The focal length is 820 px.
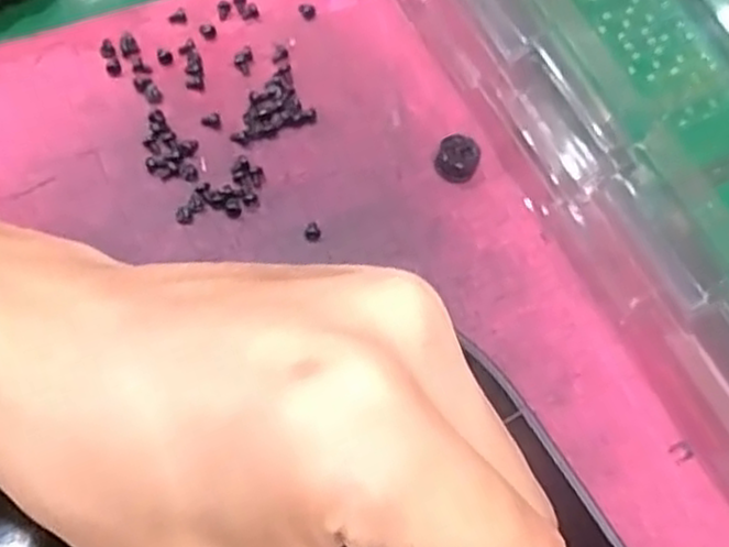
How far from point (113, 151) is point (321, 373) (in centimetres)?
18.2

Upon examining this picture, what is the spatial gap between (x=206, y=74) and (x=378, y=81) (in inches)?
2.43

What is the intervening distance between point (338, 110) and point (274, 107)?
0.022 m

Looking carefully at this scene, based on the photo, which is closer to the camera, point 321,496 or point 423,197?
point 321,496

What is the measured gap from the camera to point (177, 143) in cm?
27.9

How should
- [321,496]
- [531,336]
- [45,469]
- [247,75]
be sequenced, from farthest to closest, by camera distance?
[247,75]
[531,336]
[45,469]
[321,496]

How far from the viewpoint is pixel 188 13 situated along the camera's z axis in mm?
303

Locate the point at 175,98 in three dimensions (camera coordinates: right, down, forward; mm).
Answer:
(-66, -61, 288)

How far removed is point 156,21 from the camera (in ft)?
0.991

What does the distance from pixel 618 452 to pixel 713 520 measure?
3.4 centimetres

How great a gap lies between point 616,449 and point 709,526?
1.37 inches

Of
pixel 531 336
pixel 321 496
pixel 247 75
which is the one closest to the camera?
pixel 321 496

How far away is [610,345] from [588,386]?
1.7 centimetres

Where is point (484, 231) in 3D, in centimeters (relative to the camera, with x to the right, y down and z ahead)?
(4.1, -1.4, 28.1)

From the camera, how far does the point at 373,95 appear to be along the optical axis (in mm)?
298

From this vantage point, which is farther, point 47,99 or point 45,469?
point 47,99

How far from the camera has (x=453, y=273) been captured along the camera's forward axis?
0.273 metres

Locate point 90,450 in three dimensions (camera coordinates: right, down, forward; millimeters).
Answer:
(-45, 29, 135)

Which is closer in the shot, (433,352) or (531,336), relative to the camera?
(433,352)

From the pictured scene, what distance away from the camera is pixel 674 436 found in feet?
0.838

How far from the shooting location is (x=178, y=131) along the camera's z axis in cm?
28.1

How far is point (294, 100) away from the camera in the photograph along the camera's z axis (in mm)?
292

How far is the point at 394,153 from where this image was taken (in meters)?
0.289
